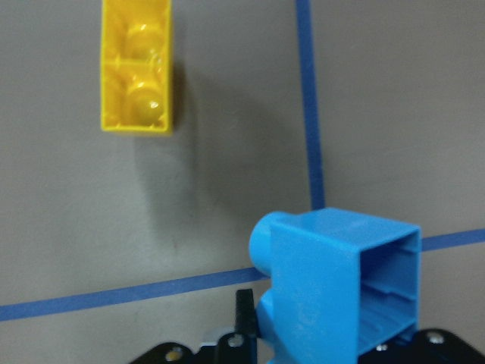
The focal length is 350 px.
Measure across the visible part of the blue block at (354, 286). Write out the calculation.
Physical size ~ 4.7 cm
Endpoints: (272, 286), (418, 286)
Size in the image = 418 - 272 = 146 px
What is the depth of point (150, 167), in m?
0.234
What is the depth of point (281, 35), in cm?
23.7
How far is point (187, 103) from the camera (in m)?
0.233
